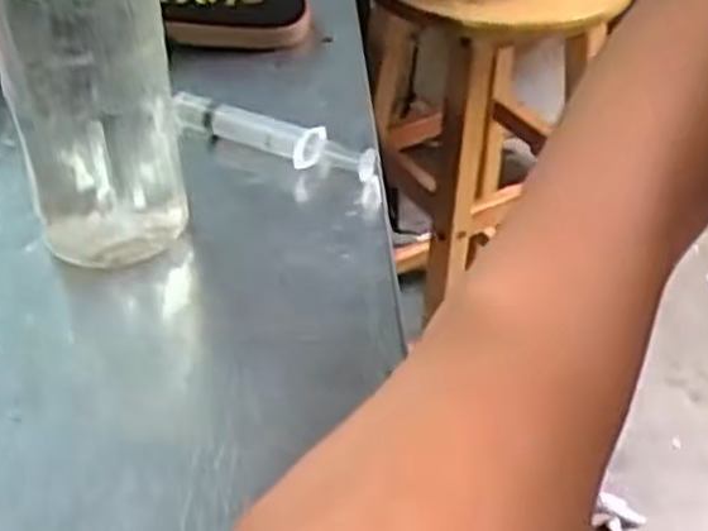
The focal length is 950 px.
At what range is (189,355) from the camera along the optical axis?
14.51 inches

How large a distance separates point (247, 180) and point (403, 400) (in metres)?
0.242

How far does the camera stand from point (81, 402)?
0.356 metres

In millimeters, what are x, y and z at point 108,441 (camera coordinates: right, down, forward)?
(-89, 64, 343)

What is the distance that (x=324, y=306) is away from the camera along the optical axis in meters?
0.397

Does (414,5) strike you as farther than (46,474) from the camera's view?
Yes

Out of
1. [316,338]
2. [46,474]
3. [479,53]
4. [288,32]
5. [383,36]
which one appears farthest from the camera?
[383,36]

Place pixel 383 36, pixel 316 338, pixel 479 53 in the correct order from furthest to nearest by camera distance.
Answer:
pixel 383 36 → pixel 479 53 → pixel 316 338

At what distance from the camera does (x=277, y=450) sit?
33.8 centimetres

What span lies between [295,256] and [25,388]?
12.6 cm

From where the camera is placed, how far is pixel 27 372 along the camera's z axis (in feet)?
1.197

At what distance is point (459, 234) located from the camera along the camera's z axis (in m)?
1.074

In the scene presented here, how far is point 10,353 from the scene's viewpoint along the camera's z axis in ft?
1.219

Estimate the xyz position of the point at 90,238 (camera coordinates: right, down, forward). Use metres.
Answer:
(-0.110, -0.011, 0.396)

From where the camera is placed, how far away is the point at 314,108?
1.614 feet

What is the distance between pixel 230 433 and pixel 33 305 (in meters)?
0.108

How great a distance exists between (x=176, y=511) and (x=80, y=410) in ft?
0.196

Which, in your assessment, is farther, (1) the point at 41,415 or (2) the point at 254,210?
(2) the point at 254,210

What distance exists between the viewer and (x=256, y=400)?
0.355m

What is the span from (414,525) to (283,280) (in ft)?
0.658

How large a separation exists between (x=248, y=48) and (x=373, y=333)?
0.768ft

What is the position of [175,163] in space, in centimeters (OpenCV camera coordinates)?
(-7.5, -4.3, 39.9)

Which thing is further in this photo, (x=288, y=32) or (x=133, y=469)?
(x=288, y=32)
